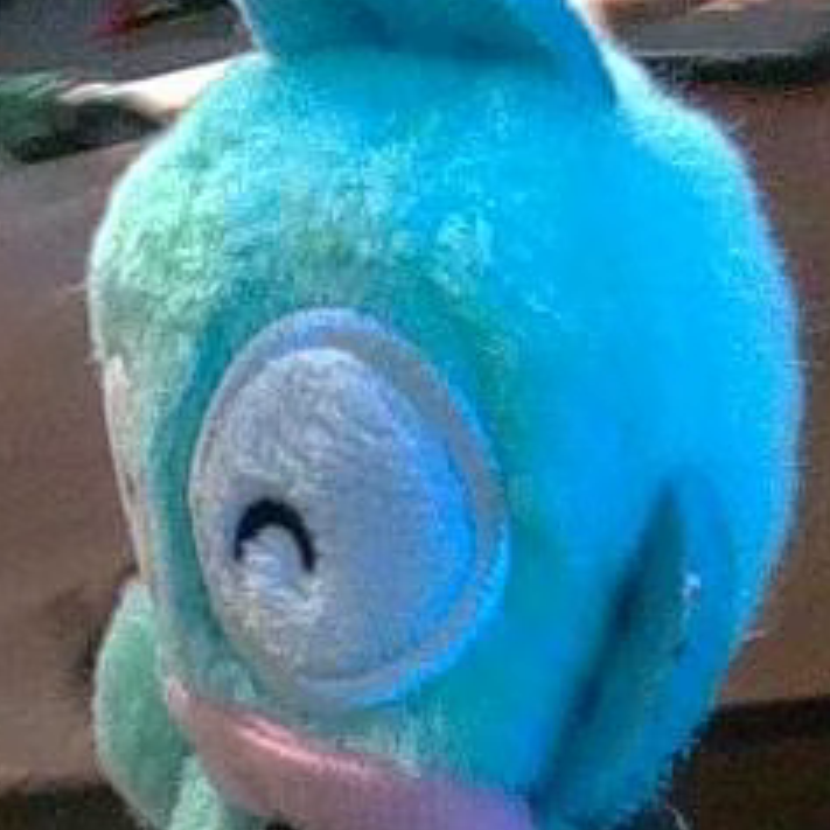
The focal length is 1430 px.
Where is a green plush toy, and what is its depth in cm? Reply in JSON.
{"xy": [446, 309], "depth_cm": 7.4}
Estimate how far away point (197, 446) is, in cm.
8.4
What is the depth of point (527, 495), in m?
0.07
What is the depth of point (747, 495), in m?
0.07
